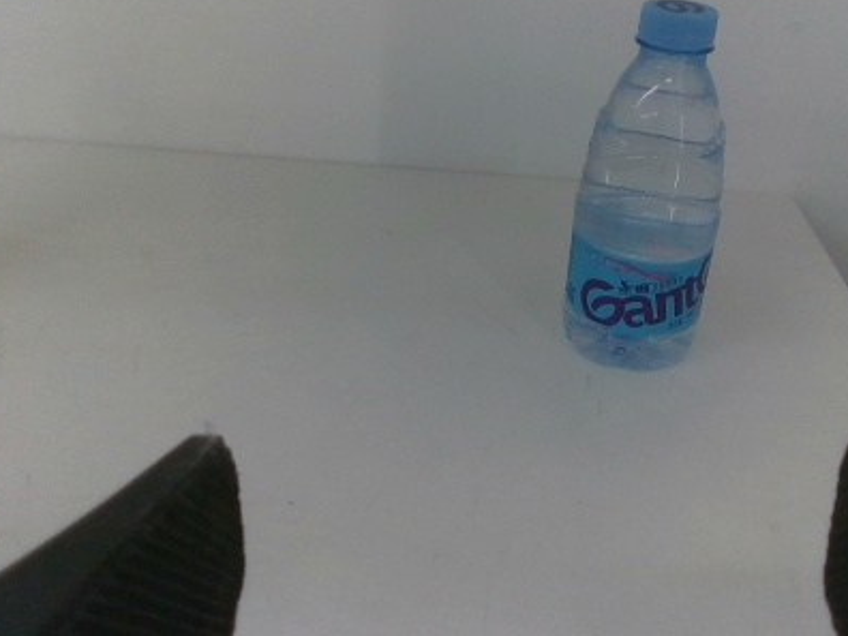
From the tips of the fingers, how far forward along the approach axis is the bottle seen at [645, 221]? Reply in plain English. Answer: Still 29.2 cm.
am i left of the bottle seen at [645, 221]
(Y/N) Answer: Y
